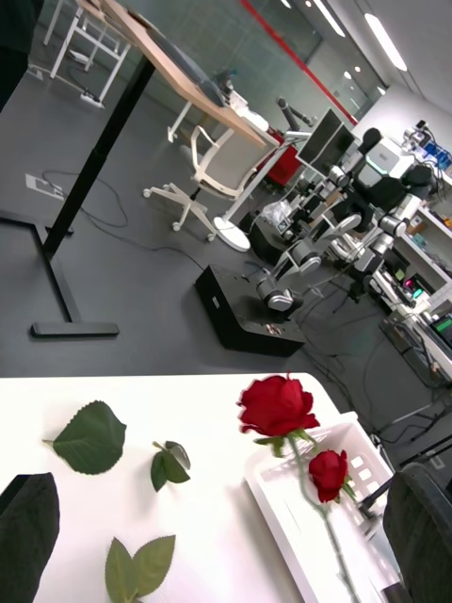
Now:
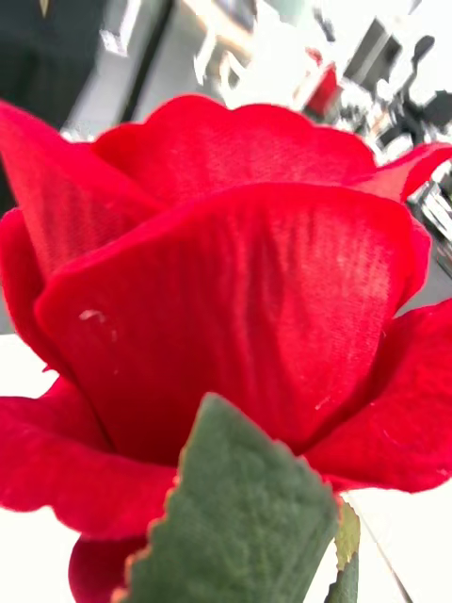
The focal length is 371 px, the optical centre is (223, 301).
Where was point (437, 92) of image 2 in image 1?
[382, 175]
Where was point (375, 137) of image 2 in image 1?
[328, 209]
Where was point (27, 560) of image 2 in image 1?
out of view
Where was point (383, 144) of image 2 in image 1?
[335, 216]
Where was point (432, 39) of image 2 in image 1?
[377, 133]
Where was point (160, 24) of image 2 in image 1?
[134, 87]
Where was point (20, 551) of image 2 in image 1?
out of view
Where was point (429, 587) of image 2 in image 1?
out of view
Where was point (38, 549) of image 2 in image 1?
out of view
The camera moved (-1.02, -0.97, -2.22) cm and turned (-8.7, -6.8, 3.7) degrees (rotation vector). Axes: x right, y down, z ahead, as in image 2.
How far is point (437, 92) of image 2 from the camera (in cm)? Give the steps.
Same point in image 1: (382, 175)
Lens distortion: small
With the camera's turn undone = (382, 175) rotated by (8.7, 6.8, -3.7) degrees = (439, 84)
Parallax in y = 84 - 92 = -8 px, too small to triangulate
Depth by eye ~ 183.0 cm
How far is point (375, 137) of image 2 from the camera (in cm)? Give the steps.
Same point in image 1: (328, 209)
Lens distortion: small
With the camera's turn undone = (328, 209) rotated by (8.7, 6.8, -3.7) degrees = (376, 132)
Parallax in y = 132 - 137 = -5 px, too small to triangulate
Depth by eye ~ 214.5 cm
